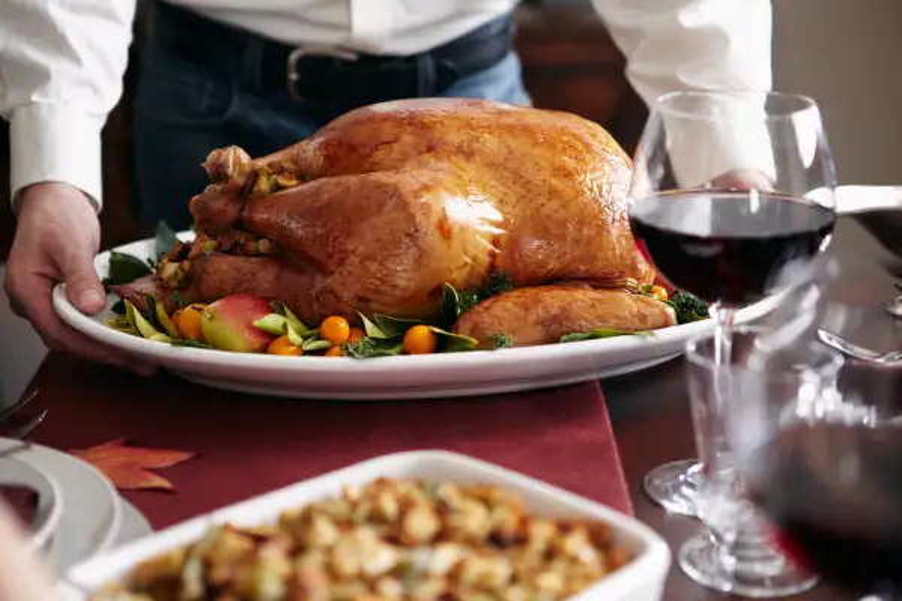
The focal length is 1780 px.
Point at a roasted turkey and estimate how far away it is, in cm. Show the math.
Position in the image: (423, 221)
Edges: (116, 289), (626, 217)
Span in the image = √((626 − 116)² + (289 − 217)²) = 515 px
Physical span ≈ 35.3 cm
Depth = focal length × physical span ÷ span in the image = 1780 × 35.3 ÷ 515 = 122.0 cm
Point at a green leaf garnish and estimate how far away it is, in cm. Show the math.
Position in the image: (602, 334)
Edges: (561, 337), (653, 332)
Span in the image = √((653 − 561)² + (337 − 332)²) = 92 px
Physical span ≈ 5.8 cm
Depth = focal length × physical span ÷ span in the image = 1780 × 5.8 ÷ 92 = 112.2 cm
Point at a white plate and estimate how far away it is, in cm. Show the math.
Position in the image: (390, 370)
Edges: (53, 304), (756, 316)
Span in the image = √((756 − 53)² + (316 − 304)²) = 703 px
Physical span ≈ 43.3 cm
Depth = focal length × physical span ÷ span in the image = 1780 × 43.3 ÷ 703 = 109.6 cm
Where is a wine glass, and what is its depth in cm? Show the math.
Position in the image: (728, 214)
Edges: (674, 511), (752, 93)
Span in the image = √((752 − 674)² + (511 − 93)²) = 425 px
Physical span ≈ 23.6 cm
Depth = focal length × physical span ÷ span in the image = 1780 × 23.6 ÷ 425 = 98.8 cm
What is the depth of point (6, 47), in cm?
145.2
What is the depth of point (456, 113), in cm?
125.5
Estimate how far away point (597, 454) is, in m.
1.02
